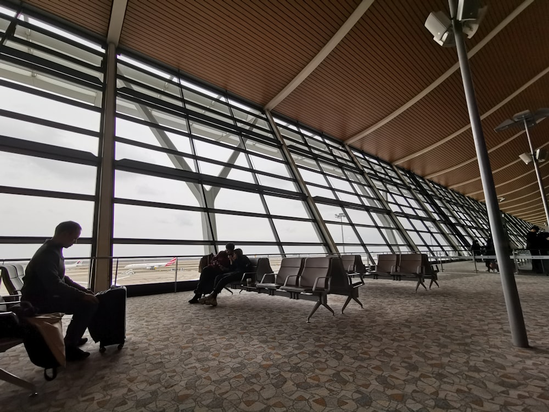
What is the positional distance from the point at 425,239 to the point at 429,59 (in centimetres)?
882

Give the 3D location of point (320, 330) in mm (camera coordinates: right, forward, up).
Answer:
(585, 3193, -1569)

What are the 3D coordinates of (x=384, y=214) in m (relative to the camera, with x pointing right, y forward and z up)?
(5.63, 13.01, -0.44)

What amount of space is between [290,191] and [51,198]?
22.8 ft

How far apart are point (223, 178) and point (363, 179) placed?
8927 mm

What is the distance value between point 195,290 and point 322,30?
29.6 ft

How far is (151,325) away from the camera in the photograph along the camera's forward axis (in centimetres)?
354

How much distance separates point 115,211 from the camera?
19.6ft

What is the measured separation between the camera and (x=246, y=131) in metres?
10.5

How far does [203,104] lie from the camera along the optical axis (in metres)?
10.2

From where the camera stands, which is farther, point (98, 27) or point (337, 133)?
point (337, 133)

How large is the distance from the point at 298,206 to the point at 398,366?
7.71m

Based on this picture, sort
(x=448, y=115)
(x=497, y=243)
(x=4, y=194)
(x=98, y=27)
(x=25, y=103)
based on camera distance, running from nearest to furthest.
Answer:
(x=497, y=243)
(x=4, y=194)
(x=25, y=103)
(x=98, y=27)
(x=448, y=115)

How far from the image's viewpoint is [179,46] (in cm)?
863

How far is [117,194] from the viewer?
6168mm

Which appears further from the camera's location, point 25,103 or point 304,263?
point 25,103

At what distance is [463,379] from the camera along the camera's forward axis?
1848 mm

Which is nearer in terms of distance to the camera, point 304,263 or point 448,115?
point 304,263

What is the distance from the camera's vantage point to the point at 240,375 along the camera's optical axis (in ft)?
6.68

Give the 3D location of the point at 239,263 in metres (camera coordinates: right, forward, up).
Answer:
(-0.76, 5.52, -1.26)

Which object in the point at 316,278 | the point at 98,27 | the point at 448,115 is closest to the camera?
the point at 316,278

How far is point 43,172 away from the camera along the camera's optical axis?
5.49 meters

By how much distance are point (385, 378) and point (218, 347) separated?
5.35 ft
